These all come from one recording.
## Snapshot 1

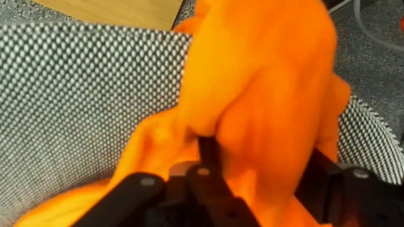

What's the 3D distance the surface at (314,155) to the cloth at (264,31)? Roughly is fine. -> Close to 2 in.
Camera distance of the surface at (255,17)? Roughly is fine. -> The camera is 5 in from the surface at (255,17).
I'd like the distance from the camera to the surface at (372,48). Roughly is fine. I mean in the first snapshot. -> Somewhere near 50 in.
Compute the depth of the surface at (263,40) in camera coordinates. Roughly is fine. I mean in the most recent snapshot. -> It's about 5 in away.
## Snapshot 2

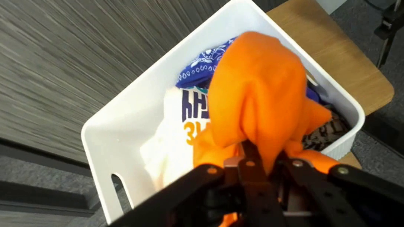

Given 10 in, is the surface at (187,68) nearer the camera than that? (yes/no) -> no
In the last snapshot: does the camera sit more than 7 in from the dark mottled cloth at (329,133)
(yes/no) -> yes
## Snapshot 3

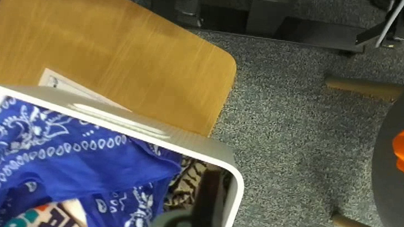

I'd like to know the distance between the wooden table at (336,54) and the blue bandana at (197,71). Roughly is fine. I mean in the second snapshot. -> Estimated: 10 in.
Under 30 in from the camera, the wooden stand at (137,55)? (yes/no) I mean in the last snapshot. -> yes
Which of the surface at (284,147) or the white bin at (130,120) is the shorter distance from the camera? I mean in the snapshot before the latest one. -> That would be the surface at (284,147).
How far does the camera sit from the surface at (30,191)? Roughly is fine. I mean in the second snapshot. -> The surface at (30,191) sits about 51 in away.
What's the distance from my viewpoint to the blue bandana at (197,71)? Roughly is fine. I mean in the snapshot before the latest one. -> The blue bandana at (197,71) sits about 20 in away.
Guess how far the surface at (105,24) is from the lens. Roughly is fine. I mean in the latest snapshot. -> About 22 in.
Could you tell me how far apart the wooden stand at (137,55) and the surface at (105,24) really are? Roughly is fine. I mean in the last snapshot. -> About 2 in.
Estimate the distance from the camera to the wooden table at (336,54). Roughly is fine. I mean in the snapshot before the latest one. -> It's roughly 20 in from the lens.
